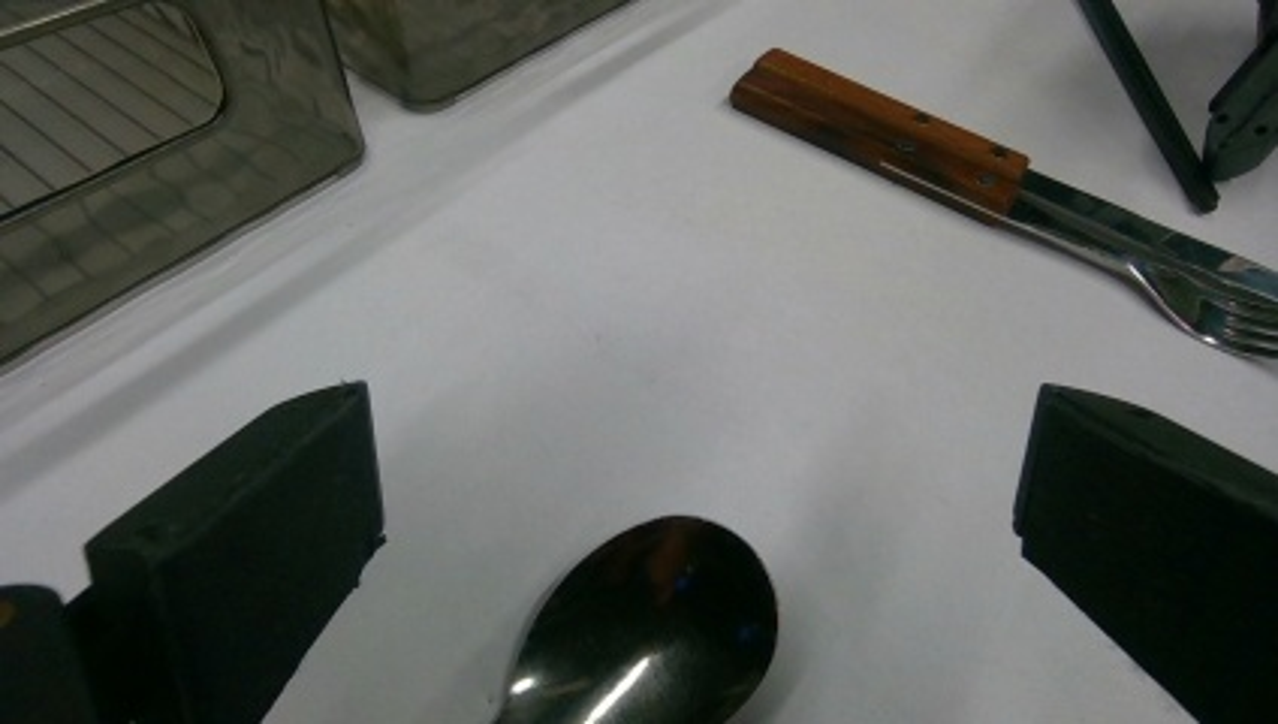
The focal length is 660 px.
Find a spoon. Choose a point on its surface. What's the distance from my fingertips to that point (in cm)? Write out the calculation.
Where the fingertips would meet: pixel (694, 405), depth ≈ 11.4 cm
Spoon: pixel (643, 625), depth ≈ 11.4 cm
Ahead = object depth - fingertip depth = 11.4 - 11.4 = 0.0 cm
Right of the fingertips ≈ -0.9 cm
Down from the fingertips ≈ 3.8 cm
Distance = √(ahead² + right² + down²) = √(0.0² + (-0.9)² + 3.8²) = 3.9 cm
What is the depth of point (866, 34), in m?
0.272
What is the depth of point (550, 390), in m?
0.157
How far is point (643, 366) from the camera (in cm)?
16.3
